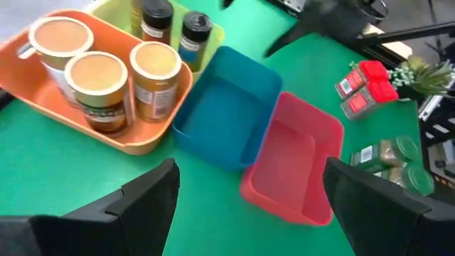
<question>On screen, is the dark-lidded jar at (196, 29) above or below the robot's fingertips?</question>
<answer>In the picture, the dark-lidded jar at (196, 29) is above the robot's fingertips.</answer>
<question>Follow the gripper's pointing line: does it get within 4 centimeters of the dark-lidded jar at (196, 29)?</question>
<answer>No</answer>
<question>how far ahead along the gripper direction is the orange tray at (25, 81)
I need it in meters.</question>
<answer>Looks like 0.203 meters.</answer>
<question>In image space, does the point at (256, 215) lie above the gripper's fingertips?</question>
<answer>No.</answer>
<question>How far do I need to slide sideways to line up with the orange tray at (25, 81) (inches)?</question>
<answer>Around 10.9 inches left.</answer>
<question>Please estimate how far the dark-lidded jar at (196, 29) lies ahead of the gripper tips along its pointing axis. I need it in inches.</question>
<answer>10.5 inches more.</answer>
